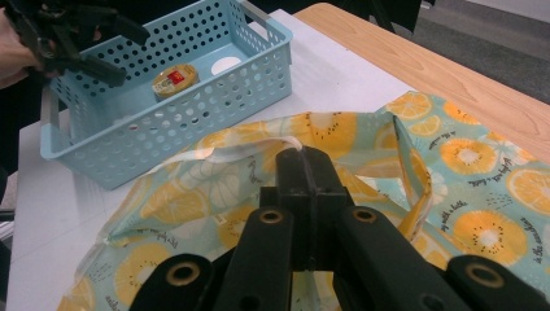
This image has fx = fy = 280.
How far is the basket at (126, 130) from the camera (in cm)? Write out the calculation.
Actual size: about 29.1 cm
Edges: (41, 151), (278, 23)
Size in pixels = sqrt((278 - 41)^2 + (151 - 23)^2) = 269 px
Depth = focal length * actual size / size in pixels = 280 * 29.1 / 269 = 30.3 cm
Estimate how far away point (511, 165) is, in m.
0.253
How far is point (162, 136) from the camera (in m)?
0.323
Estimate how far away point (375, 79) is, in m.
0.372
